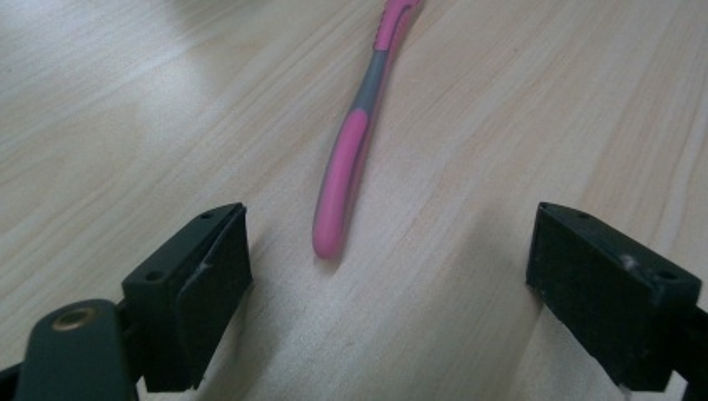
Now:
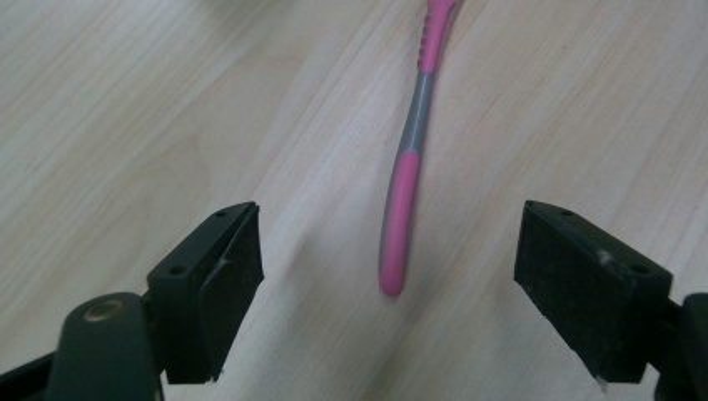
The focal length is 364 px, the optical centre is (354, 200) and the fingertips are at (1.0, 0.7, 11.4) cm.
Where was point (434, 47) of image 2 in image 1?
[389, 31]
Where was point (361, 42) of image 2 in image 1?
[321, 37]
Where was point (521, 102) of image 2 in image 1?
[477, 89]
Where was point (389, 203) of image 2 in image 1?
[332, 157]
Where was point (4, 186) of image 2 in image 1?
out of view
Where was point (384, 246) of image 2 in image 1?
[321, 205]
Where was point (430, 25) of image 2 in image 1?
[386, 16]
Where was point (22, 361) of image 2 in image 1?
out of view
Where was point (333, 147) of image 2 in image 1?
[280, 118]
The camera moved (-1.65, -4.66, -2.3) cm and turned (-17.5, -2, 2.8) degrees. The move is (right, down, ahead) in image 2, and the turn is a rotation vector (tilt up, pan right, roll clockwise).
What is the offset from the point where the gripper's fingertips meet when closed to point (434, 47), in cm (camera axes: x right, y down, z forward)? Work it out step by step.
In image 1: (389, 31)
Lens distortion: small
Corrected for the turn = (389, 31) rotated by (17.5, 2, -2.8) degrees = (398, -136)
Parallax in y = -136 − 47 = -183 px
Pixels from centre = -136 − 200 = -336 px
Depth = (focal length × move down − pixels from centre × move ahead) ÷ parallax = (364 × (-4.66) − (-336) × (-2.3)) ÷ (-183) = (-1696.24 − 772.8) ÷ (-183) = -2469.04 ÷ (-183) = 13.5 cm
Right of the camera = (x − centre x) × depth ÷ focal length = (434 − 354) × 13.5 ÷ 364 = 3.0 cm
Down from the camera = (y − centre y) × depth ÷ focal length = (47 − 200) × 13.5 ÷ 364 = -5.7 cm
From the fingertips = (right, down, depth) − fingertips = (3.0, -5.7, 13.5) − (1.0, 0.7, 11.4) = (2.0, -6.4, 2.1) cm
Between the fingers? no
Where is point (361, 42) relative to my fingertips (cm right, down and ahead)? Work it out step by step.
In image 1: (321, 37)
Lens distortion: small
Corrected for the turn = (321, 37) rotated by (17.5, 2, -2.8) degrees = (315, -120)
Parallax in y = -120 − 42 = -162 px
Pixels from centre = -120 − 200 = -320 px
Depth = (focal length × move down − pixels from centre × move ahead) ÷ parallax = (364 × (-4.66) − (-320) × (-2.3)) ÷ (-162) = (-1696.24 − 736) ÷ (-162) = -2432.24 ÷ (-162) = 15.0 cm
Right of the camera = (x − centre x) × depth ÷ focal length = (361 − 354) × 15.0 ÷ 364 = 0.3 cm
Down from the camera = (y − centre y) × depth ÷ focal length = (42 − 200) × 15.0 ÷ 364 = -6.5 cm
From the fingertips = (right, down, depth) − fingertips = (0.3, -6.5, 15.0) − (1.0, 0.7, 11.4) = (-0.7, -7.2, 3.6) cm
Between the fingers? no
